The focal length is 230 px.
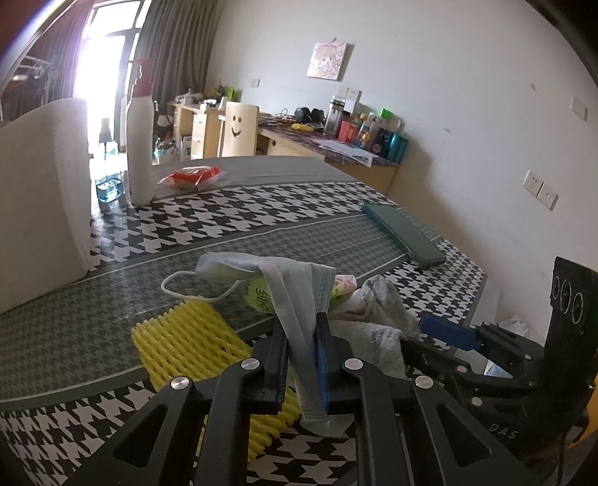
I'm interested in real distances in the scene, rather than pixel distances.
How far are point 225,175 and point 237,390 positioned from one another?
14.69 inches

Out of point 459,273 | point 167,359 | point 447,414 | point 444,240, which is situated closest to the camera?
point 447,414

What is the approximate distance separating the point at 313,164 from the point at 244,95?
1995 mm

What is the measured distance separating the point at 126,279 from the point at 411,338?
231 mm

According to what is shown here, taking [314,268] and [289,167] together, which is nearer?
[314,268]

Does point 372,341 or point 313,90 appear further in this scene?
point 313,90

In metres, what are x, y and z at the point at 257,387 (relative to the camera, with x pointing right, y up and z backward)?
(-0.015, -0.043, -0.069)

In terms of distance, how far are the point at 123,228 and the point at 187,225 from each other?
81mm

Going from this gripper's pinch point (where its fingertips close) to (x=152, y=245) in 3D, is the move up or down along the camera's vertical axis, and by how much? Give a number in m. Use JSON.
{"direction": "up", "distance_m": 0.051}

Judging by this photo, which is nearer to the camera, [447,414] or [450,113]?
[447,414]

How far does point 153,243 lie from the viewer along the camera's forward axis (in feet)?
0.662

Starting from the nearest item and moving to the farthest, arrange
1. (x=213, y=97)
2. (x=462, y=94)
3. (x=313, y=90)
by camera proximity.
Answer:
(x=462, y=94)
(x=313, y=90)
(x=213, y=97)

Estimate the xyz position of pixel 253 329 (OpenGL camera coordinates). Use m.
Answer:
(-0.035, -0.051, -0.162)

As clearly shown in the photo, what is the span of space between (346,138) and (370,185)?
1.023 feet

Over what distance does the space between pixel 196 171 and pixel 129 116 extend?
5.54 inches

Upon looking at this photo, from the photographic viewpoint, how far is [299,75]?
1277mm

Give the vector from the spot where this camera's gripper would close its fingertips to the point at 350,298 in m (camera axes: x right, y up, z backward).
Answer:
(0.043, 0.002, -0.062)

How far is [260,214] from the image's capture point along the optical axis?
0.288m

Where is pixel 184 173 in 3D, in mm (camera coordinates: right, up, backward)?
(-174, 130, -294)

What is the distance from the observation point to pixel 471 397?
8.3 centimetres

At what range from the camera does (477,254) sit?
844 millimetres

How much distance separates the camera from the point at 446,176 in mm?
862

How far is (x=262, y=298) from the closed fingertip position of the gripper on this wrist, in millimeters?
41

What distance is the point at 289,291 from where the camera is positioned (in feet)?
0.350

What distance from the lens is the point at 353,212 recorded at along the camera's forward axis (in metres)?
0.366

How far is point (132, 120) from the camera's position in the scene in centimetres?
17.4

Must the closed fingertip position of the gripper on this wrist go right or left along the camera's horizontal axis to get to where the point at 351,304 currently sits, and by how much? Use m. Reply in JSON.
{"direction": "right", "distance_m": 0.044}
